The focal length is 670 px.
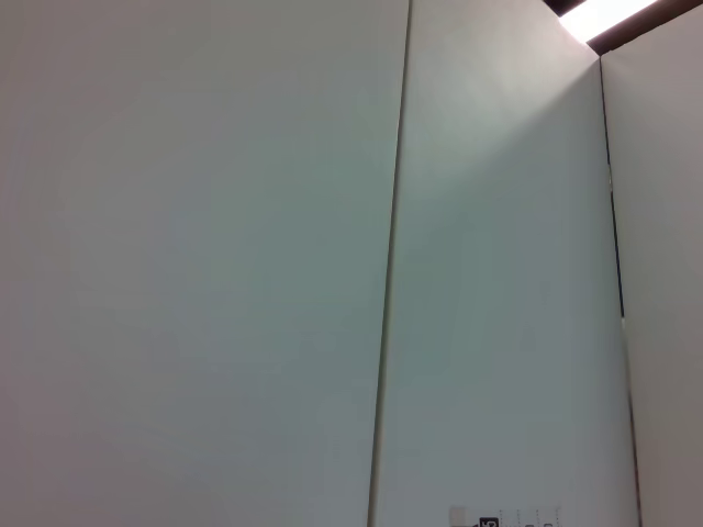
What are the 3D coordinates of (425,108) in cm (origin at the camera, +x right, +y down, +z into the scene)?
(8.5, -16.4, 69.6)

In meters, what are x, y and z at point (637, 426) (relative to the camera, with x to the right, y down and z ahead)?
(0.356, 0.195, 0.819)

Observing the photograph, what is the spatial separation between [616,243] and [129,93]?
2.326ft

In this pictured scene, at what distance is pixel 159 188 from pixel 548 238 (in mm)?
500

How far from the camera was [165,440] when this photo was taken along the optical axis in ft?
1.356

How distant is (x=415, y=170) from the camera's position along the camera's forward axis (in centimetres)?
65.5

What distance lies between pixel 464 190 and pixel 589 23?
1946 mm

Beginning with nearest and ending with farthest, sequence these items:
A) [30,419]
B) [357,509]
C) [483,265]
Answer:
[30,419] < [357,509] < [483,265]

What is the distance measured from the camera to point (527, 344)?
2.317 ft

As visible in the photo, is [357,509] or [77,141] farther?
[357,509]

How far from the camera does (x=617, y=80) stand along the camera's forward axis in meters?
1.020

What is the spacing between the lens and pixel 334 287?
0.540m

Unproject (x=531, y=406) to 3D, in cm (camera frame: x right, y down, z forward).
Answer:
(18.8, 14.2, 67.8)

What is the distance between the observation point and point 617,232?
3.081 feet

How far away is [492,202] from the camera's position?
2.411 feet

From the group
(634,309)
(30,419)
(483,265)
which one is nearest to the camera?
(30,419)

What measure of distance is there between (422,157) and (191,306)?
0.314 metres

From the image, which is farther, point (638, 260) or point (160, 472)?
point (638, 260)

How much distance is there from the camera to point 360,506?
49.6cm

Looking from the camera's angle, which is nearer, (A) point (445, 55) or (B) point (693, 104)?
(A) point (445, 55)

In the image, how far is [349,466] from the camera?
1.640 ft

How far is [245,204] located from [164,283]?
96 mm
